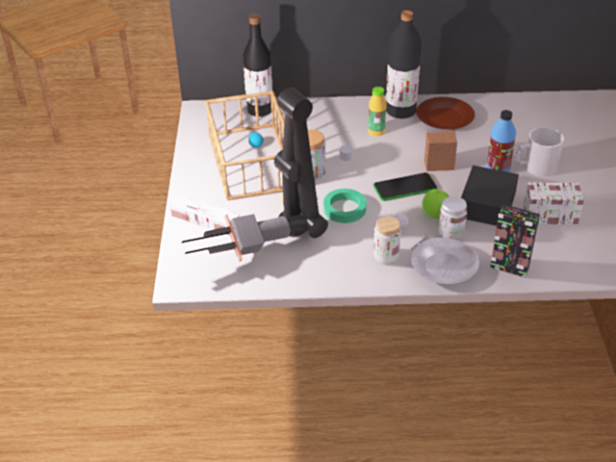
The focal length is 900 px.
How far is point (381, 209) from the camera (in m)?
2.287
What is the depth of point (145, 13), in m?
4.802
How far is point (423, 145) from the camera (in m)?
2.488
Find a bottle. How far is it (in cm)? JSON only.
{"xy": [501, 142], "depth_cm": 231.8}
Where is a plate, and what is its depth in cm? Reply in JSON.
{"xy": [445, 260], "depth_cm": 213.6}
